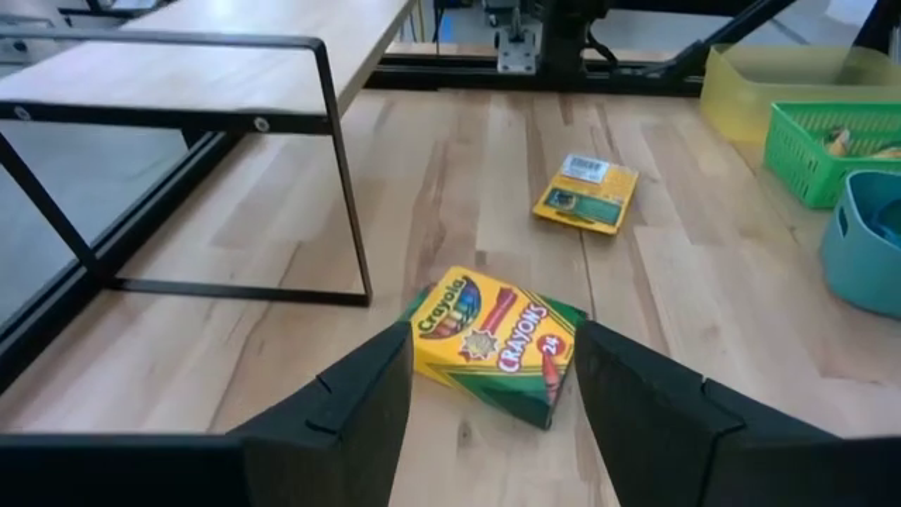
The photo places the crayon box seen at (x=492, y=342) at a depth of 26.8cm.
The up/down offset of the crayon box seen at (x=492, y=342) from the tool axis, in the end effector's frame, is 8.3cm down.
